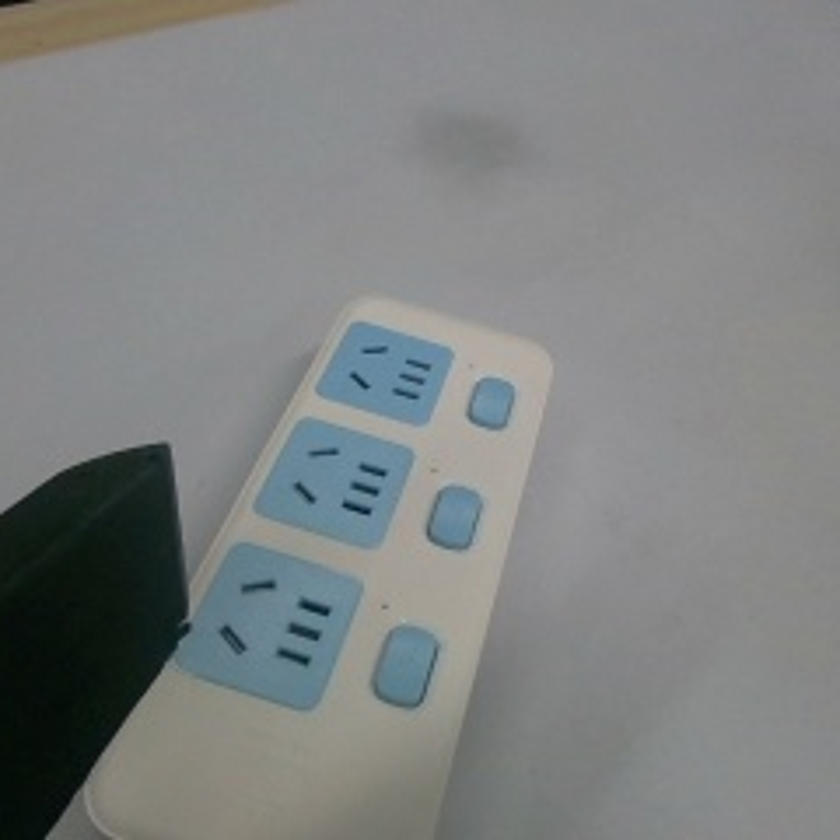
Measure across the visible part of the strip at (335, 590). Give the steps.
Actual span ≈ 7.0 cm
Edge pixels: (206, 557), (484, 629)
Span in pixels = √((484 − 206)² + (629 − 557)²) = 287 px
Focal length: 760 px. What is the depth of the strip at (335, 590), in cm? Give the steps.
Distance from the camera = focal length × actual span ÷ span in pixels = 760 × 7.0 ÷ 287 = 18.5 cm
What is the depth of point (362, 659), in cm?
17.9
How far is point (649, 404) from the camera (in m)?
0.281
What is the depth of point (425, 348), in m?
0.239
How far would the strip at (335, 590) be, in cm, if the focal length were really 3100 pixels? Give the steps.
Distance from the camera = focal length × actual span ÷ span in pixels = 3100 × 7.0 ÷ 287 = 75.6 cm
